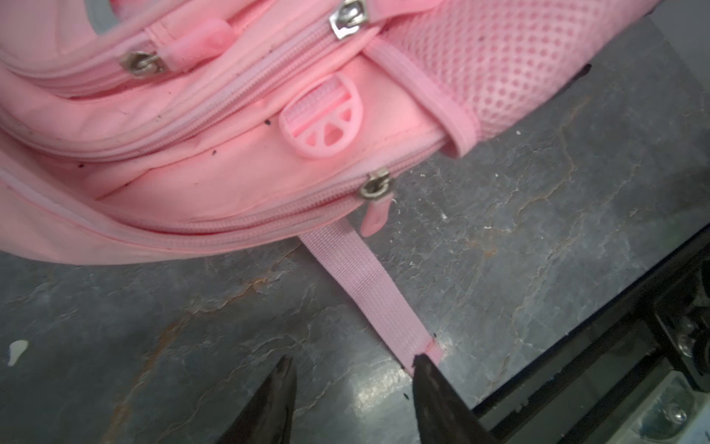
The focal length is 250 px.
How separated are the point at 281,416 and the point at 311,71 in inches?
4.31

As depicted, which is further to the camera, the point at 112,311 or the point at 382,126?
the point at 112,311

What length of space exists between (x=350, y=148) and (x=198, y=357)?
134 mm

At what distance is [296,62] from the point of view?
9.0cm

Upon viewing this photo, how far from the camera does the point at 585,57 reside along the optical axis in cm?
7.1

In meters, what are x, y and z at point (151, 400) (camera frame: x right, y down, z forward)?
(-0.103, 0.084, 0.126)

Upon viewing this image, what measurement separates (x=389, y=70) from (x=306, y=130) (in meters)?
0.034

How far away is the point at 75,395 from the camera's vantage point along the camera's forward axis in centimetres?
12.1

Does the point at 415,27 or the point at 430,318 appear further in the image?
the point at 430,318

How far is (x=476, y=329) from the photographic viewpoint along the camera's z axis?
17.6cm

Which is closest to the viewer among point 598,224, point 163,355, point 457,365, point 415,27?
point 415,27

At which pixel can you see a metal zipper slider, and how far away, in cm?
(374, 187), 8.1 cm

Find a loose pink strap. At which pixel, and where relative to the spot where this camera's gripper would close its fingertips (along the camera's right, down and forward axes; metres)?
[365,283], offset (0.008, -0.015, 0.063)

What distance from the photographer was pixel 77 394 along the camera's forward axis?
121mm

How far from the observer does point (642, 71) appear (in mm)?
320

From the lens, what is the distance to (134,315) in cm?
13.5

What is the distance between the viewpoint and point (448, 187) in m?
0.206

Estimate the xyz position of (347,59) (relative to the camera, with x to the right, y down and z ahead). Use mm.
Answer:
(-2, -55, 89)

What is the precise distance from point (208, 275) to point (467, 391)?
0.178m
